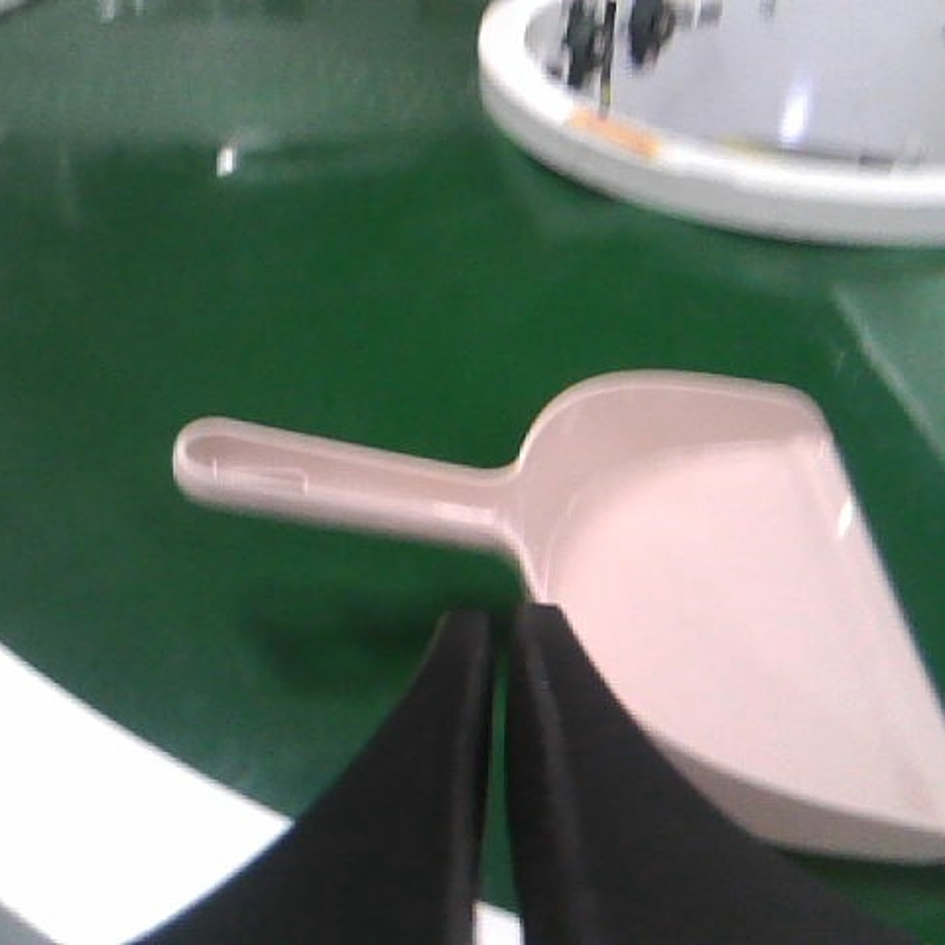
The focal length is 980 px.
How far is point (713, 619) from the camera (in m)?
0.402
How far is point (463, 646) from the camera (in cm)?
10.4
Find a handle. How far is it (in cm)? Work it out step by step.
Location: (231, 463)
Opposite edges: (175, 454), (500, 511)
Apparent span = sqrt((500 - 175)^2 + (511 - 454)^2) = 330 px
Actual span ≈ 11.5 cm
Depth = focal length * actual span / apparent span = 980 * 11.5 / 330 = 34.2 cm
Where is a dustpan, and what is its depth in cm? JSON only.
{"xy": [672, 506], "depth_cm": 44.9}
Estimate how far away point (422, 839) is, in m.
0.070
